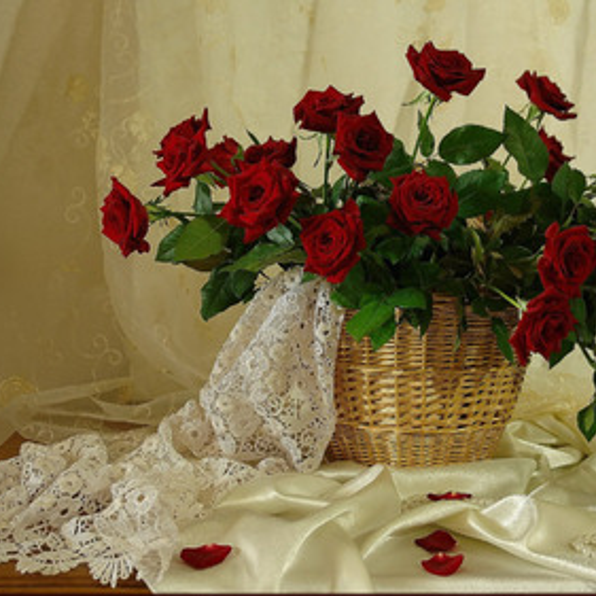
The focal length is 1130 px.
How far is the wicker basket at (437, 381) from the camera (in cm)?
139.6
